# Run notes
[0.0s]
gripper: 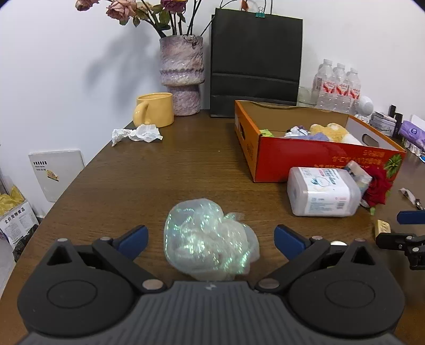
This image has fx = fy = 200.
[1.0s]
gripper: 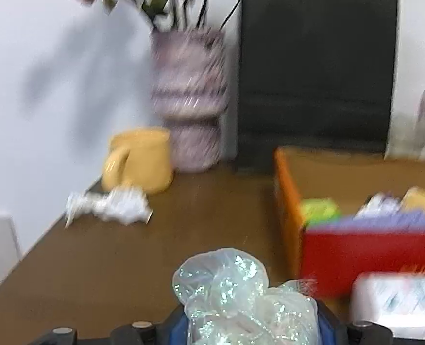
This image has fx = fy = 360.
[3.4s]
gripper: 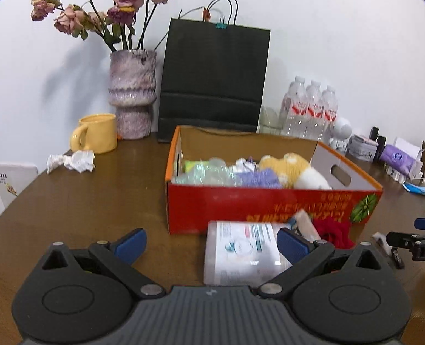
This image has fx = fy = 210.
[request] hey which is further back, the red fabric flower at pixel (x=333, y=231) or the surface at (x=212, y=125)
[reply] the surface at (x=212, y=125)
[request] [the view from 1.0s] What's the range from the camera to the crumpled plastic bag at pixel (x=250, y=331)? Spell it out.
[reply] twelve centimetres
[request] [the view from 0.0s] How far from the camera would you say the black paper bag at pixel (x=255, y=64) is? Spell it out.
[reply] forty-eight centimetres
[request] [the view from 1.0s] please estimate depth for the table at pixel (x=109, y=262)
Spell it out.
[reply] thirty-six centimetres
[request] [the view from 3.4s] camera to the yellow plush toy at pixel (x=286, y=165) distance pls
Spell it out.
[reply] thirty-three centimetres
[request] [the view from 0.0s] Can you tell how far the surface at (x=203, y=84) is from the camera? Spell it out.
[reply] sixty centimetres
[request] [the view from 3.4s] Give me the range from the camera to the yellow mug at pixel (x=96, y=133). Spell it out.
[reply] forty centimetres
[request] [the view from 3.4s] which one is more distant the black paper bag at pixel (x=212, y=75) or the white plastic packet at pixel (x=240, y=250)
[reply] the black paper bag
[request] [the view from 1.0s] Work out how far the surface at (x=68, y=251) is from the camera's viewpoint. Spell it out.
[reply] thirty-eight centimetres
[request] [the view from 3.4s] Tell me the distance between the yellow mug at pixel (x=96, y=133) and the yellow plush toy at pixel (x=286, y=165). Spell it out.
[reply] forty centimetres
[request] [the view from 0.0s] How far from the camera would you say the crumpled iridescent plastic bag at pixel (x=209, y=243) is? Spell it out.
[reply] fourteen centimetres
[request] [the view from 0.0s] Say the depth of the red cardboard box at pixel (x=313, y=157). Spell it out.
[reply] twenty-five centimetres
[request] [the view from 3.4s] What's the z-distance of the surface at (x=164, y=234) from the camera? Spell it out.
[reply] twenty-three centimetres
